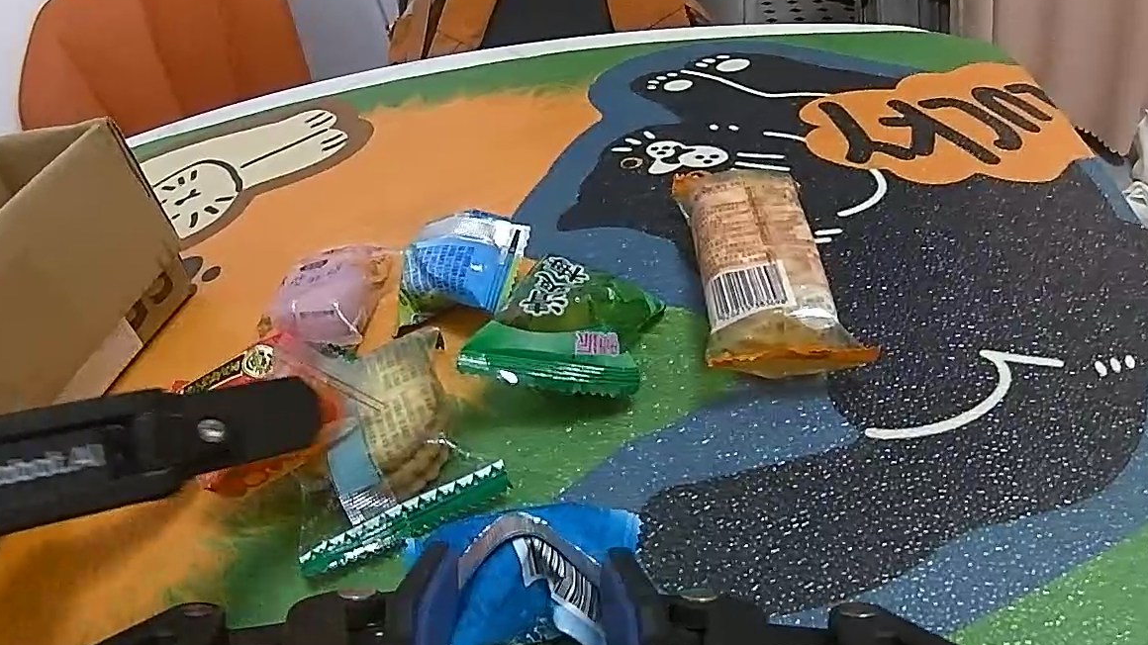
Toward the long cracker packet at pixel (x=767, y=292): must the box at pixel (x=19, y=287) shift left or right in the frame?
right
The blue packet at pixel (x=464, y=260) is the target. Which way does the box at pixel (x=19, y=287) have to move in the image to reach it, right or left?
right
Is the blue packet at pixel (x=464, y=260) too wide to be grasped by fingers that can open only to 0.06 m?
Nope
